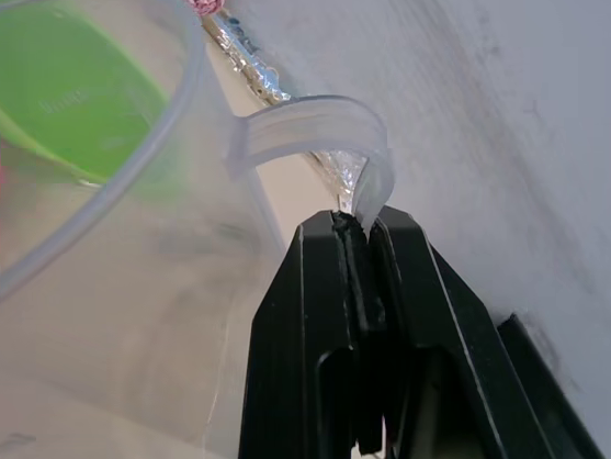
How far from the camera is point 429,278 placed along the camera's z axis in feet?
0.211

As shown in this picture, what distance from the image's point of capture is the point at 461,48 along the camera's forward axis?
57.8 cm

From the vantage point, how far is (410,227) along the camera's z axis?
7.3 cm

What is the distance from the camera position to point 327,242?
70mm
